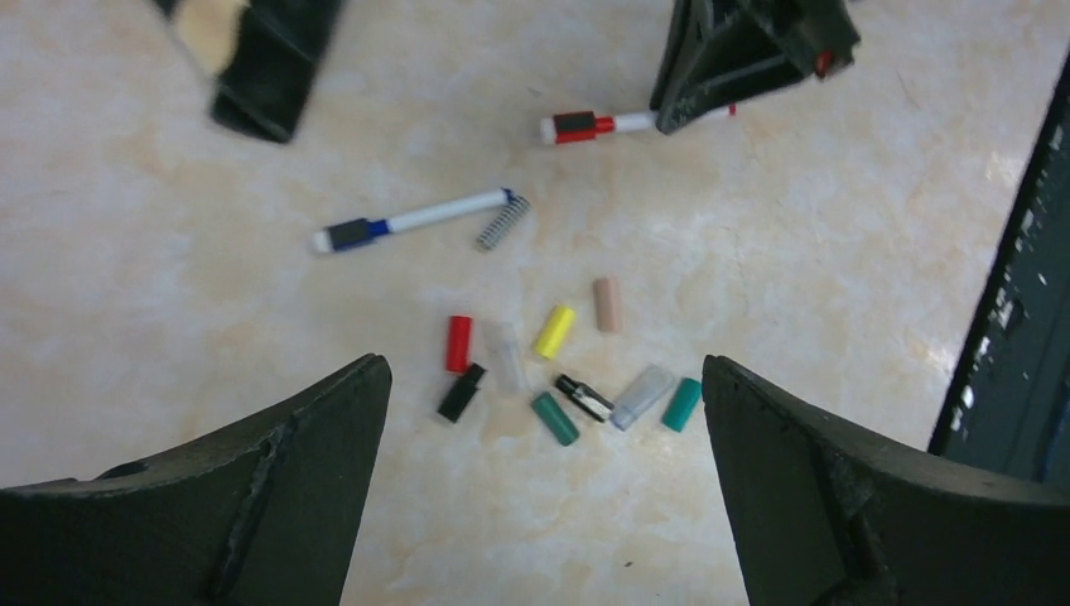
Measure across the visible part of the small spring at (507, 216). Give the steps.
Real span ≈ 3.7 cm
Edges: (484, 250), (521, 197)
Span in pixels = √((521 - 484)² + (250 - 197)²) = 65 px
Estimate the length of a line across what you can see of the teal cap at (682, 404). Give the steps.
Real span ≈ 3.1 cm
Edges: (670, 428), (695, 380)
Span in pixels = √((695 - 670)² + (428 - 380)²) = 54 px
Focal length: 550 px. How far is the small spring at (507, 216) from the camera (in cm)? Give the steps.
Depth = focal length · real span / span in pixels = 550 · 3.7 / 65 = 31.3 cm
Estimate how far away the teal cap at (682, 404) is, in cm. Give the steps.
Depth = focal length · real span / span in pixels = 550 · 3.1 / 54 = 31.6 cm
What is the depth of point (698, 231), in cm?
32.9
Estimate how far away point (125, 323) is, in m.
0.287
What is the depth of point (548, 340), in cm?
30.3
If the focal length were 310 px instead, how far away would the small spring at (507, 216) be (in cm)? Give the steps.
Depth = focal length · real span / span in pixels = 310 · 3.7 / 65 = 17.6 cm
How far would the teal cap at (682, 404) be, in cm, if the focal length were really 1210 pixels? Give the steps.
Depth = focal length · real span / span in pixels = 1210 · 3.1 / 54 = 69.5 cm
